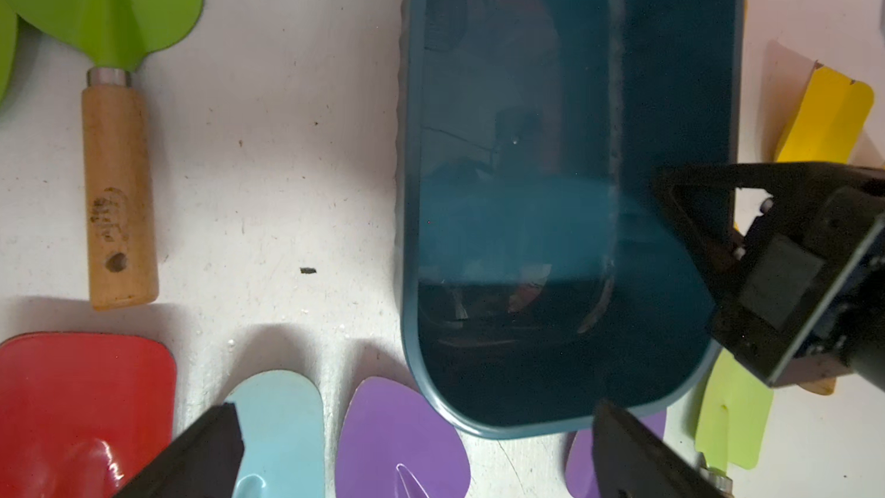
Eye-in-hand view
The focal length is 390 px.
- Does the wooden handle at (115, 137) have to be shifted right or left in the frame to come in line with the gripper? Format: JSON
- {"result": "right"}
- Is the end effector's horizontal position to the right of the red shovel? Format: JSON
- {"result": true}
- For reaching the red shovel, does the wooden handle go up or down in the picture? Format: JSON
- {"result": "down"}
